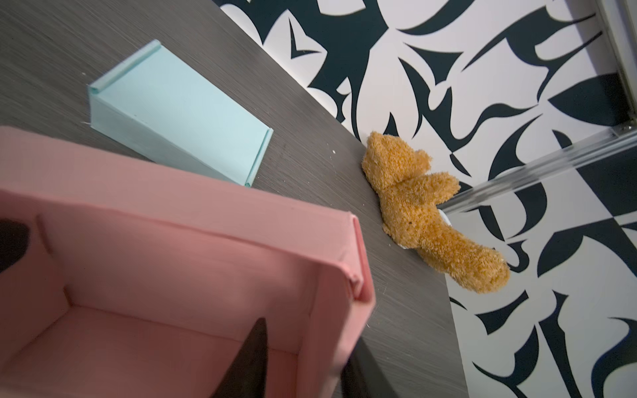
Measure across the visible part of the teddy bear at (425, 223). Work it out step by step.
True size ≈ 14.1 cm
Edges: (406, 247), (458, 184)
Size in the image = sqrt((458 - 406)^2 + (247 - 184)^2) = 82 px
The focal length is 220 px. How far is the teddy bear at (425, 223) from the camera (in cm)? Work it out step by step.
Distance = focal length * true size / size in the image = 220 * 14.1 / 82 = 37.8 cm
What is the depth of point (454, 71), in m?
0.457
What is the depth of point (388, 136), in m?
0.433
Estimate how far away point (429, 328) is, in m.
0.419
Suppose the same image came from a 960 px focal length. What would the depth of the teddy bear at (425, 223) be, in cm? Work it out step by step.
Distance = focal length * true size / size in the image = 960 * 14.1 / 82 = 165.1 cm
